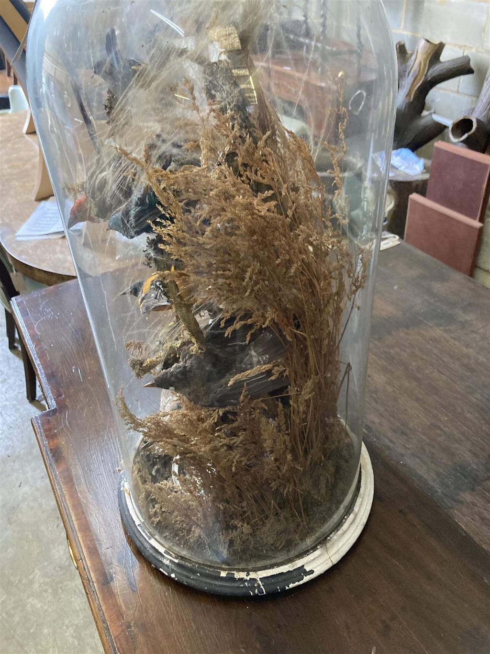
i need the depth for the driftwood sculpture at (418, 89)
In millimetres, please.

2497 mm

